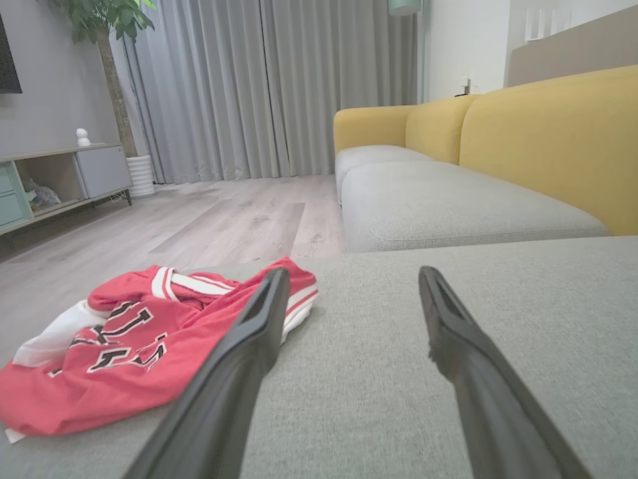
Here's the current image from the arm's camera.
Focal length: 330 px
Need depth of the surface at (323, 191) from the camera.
~9.4 feet
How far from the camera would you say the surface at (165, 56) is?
~11.5 feet
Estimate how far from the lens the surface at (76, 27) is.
~9.1 feet
